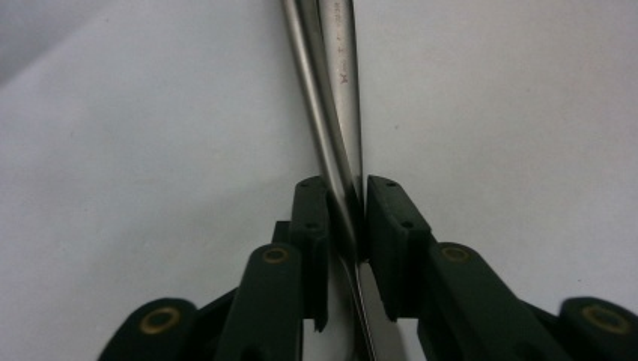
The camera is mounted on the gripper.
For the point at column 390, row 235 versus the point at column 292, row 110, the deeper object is the point at column 292, row 110.
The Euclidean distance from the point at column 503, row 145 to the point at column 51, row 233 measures 16 cm.
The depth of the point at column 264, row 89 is 11 cm.
